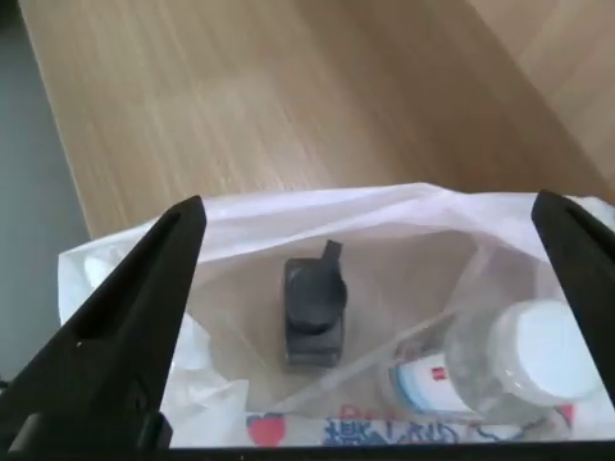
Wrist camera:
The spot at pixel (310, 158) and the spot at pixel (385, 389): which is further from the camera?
the spot at pixel (310, 158)
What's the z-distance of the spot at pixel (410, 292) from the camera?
34.0 cm
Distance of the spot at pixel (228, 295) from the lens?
33.4 cm
